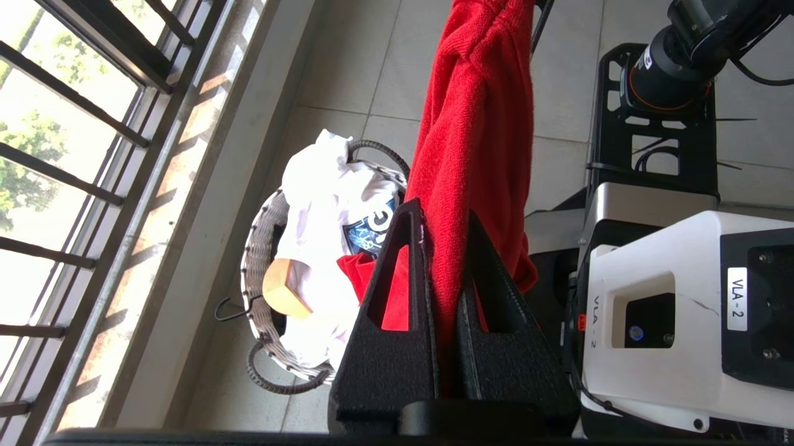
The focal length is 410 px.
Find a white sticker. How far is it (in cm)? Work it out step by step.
Position in the image: (737, 299)
Opposite edges: (737, 267), (737, 330)
Size in pixels = 330 − 267 = 63 px
Physical size ≈ 4.1 cm
Distance from the camera = focal length × physical size ÷ size in pixels = 410 × 4.1 ÷ 63 = 26.7 cm
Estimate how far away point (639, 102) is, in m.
0.54
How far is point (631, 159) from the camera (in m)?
0.54
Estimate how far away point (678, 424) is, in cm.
32.3
